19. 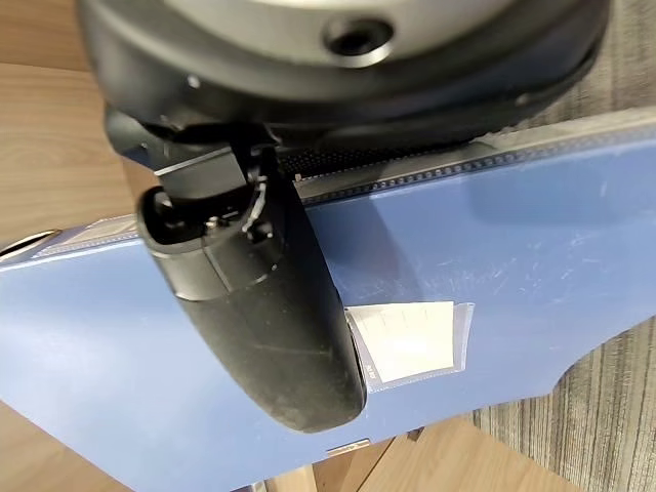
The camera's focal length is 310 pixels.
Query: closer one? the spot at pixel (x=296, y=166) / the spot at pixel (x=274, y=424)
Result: spot at pixel (x=296, y=166)
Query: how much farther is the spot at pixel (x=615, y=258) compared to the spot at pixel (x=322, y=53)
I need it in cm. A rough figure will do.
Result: 7
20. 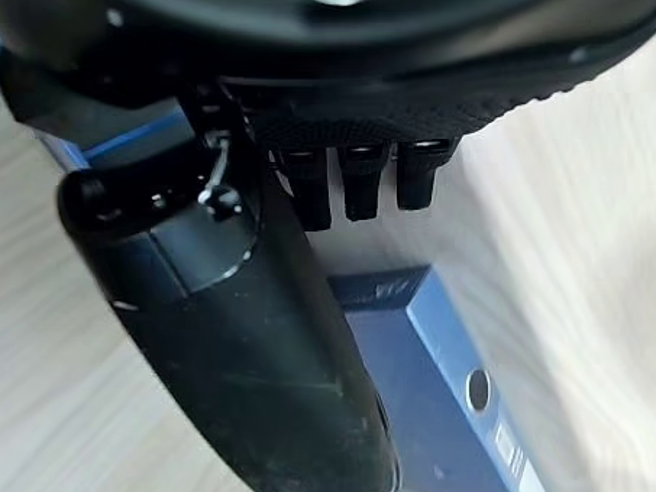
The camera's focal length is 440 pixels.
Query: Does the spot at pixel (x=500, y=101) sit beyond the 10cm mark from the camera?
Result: No
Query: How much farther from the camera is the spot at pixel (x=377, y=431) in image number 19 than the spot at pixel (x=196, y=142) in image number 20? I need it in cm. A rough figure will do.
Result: 15
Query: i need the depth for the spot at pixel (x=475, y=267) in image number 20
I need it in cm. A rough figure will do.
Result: 17
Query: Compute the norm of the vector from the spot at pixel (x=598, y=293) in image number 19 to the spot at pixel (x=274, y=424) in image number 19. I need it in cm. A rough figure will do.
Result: 17
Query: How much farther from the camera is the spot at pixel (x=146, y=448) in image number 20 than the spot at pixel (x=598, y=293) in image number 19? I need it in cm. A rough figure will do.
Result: 12
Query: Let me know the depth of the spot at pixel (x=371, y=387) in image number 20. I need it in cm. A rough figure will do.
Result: 9
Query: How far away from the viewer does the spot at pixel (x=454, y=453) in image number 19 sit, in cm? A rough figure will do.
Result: 66
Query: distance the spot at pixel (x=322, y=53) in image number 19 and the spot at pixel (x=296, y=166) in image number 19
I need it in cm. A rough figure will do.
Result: 4
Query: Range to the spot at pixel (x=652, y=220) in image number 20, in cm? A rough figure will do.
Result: 14
